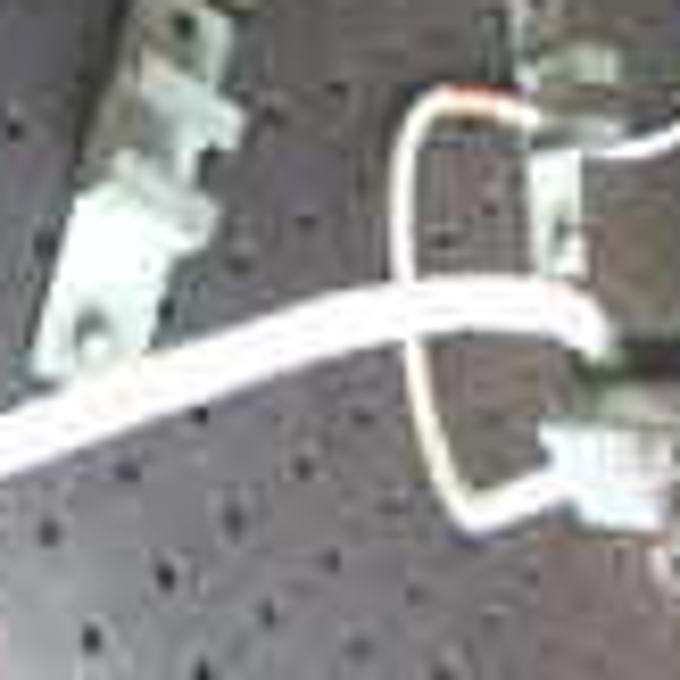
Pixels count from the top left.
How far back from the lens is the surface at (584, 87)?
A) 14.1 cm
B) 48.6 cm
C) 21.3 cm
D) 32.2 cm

D) 32.2 cm

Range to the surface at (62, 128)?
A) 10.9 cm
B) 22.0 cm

B) 22.0 cm

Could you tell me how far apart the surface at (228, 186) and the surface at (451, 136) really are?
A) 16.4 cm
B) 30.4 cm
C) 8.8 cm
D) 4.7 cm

C) 8.8 cm

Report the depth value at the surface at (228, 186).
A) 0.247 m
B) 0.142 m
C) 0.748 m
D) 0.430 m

A) 0.247 m

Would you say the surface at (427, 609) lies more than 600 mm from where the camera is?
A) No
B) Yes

A) No

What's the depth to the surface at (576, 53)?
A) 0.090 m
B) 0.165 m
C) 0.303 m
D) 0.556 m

C) 0.303 m

